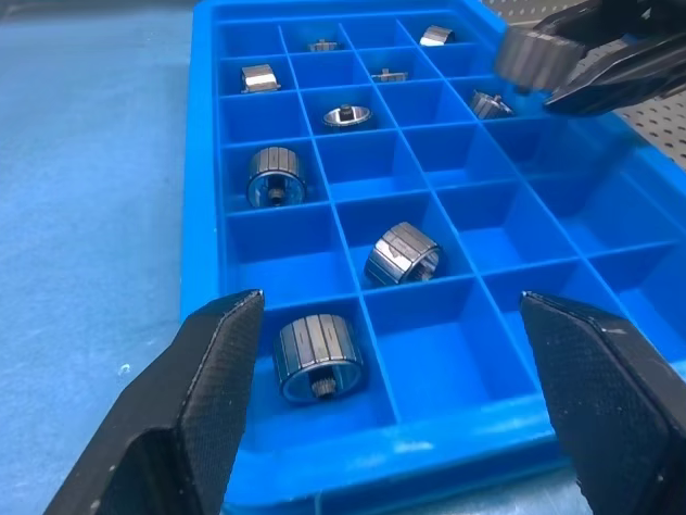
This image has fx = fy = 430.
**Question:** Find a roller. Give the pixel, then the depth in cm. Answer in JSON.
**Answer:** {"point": [315, 355], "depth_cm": 15.7}

